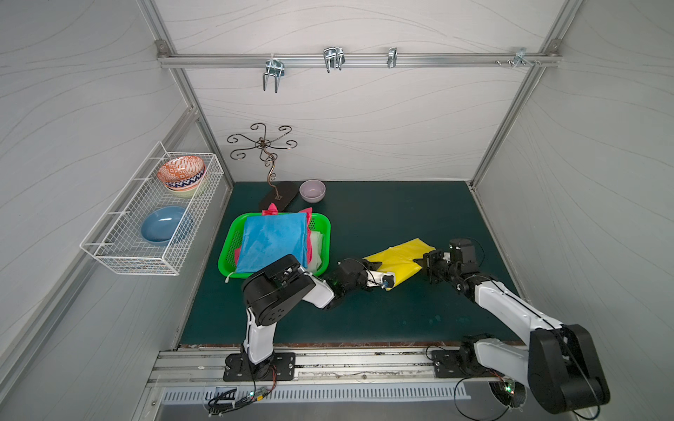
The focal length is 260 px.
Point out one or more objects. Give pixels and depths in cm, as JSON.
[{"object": "aluminium base rail", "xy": [367, 367], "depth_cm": 76.2}, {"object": "small purple bowl", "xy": [312, 192], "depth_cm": 116.1}, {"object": "brown metal jewelry stand", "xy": [269, 158], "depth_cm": 98.5}]
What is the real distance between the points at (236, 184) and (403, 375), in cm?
104.6
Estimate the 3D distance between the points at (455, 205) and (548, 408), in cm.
83.0
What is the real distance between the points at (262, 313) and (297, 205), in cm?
73.9
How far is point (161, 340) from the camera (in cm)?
78.7
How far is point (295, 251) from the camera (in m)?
0.900
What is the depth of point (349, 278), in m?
0.725
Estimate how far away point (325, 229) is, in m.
0.967
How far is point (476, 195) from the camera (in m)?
1.254
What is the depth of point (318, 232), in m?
1.007
